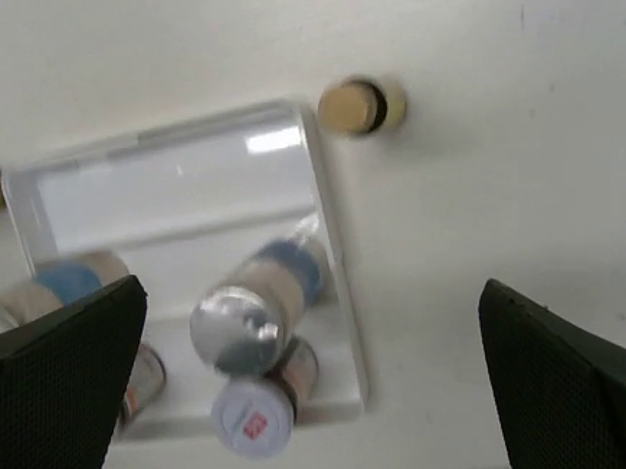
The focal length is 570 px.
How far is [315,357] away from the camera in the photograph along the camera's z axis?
1.634ft

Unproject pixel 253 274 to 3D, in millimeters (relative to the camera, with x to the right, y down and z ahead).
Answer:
(-38, 25, 366)

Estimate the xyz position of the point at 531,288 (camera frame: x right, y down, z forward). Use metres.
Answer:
(0.176, 0.043, 0.446)

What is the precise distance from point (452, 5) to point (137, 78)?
266mm

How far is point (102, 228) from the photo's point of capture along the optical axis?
1.692ft

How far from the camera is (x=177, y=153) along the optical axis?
0.483 m

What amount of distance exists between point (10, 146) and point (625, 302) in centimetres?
55.0

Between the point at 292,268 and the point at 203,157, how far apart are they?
0.469 ft

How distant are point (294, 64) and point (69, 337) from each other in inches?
14.77

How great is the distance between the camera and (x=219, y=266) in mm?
500

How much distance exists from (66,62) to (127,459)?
39.0 centimetres

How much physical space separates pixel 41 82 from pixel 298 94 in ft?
0.777

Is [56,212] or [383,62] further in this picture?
[56,212]

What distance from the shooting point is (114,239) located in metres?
0.516

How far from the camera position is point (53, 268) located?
470mm

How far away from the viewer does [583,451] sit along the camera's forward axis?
0.085 metres

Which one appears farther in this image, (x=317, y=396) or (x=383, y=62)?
(x=317, y=396)

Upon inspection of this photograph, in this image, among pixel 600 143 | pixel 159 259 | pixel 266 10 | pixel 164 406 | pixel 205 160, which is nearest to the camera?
pixel 600 143

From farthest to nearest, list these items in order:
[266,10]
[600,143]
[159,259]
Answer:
[159,259] > [266,10] > [600,143]

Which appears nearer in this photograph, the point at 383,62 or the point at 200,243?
the point at 383,62

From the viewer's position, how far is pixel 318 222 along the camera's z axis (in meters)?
0.470

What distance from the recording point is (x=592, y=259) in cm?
43.0

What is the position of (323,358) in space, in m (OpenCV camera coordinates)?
(0.009, 0.109, 0.498)
